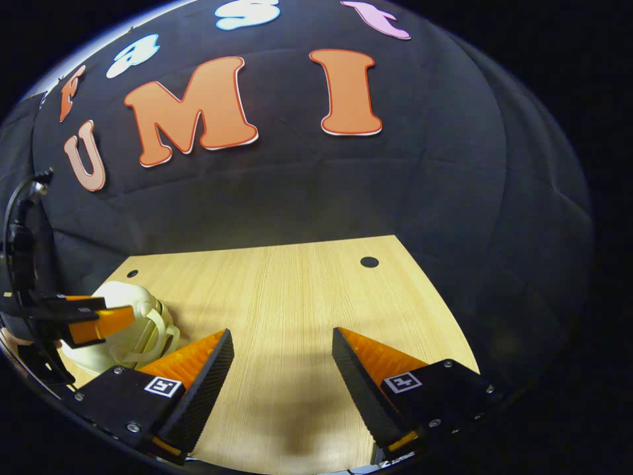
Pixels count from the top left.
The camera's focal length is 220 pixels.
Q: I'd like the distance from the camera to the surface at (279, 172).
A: 54.3 cm
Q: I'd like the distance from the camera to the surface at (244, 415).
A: 21.8 cm
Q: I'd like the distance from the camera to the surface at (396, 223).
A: 69.3 cm
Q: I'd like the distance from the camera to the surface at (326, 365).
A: 32.5 cm
